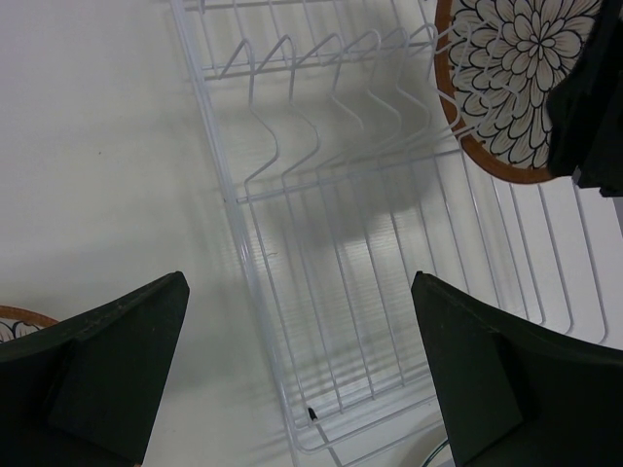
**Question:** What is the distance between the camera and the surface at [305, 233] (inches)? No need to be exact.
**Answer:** 13 in

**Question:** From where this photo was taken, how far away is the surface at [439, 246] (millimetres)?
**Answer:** 377 mm

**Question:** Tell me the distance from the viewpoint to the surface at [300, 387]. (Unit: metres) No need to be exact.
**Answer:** 0.32 m

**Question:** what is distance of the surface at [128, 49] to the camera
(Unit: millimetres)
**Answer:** 304 mm

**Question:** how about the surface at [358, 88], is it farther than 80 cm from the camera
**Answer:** nope

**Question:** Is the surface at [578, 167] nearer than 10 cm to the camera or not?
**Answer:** nope

